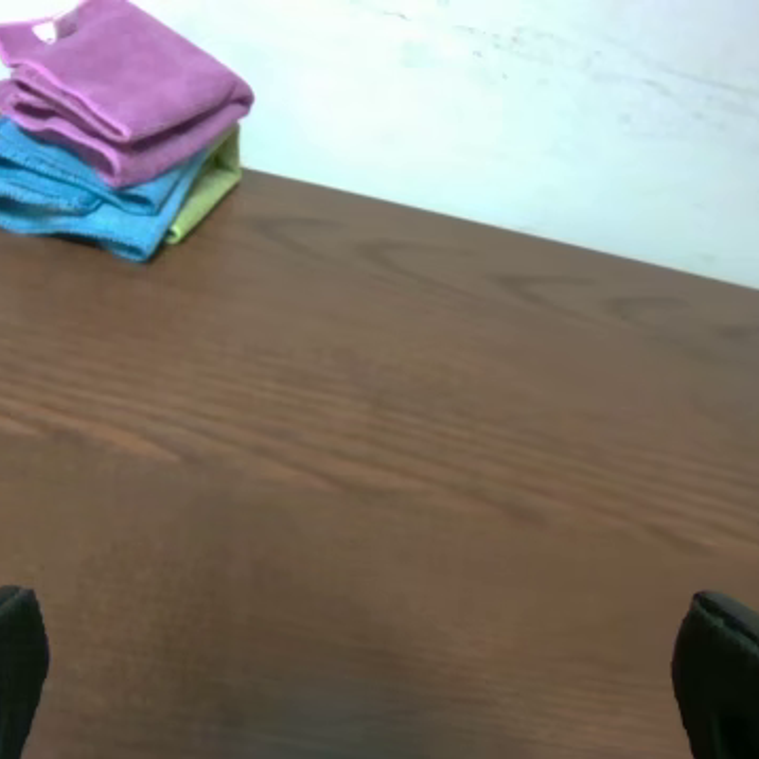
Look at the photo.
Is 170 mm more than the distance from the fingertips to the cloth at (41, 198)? no
